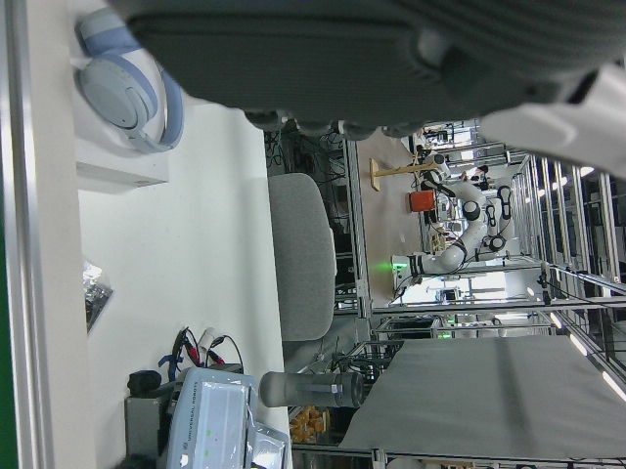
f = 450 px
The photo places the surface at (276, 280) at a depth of one thousand one hundred seventy-four millimetres.
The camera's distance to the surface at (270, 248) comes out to one thousand one hundred sixty-one millimetres.
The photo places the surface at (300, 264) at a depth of one thousand one hundred seventy-four millimetres.
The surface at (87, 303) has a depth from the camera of six hundred two millimetres.
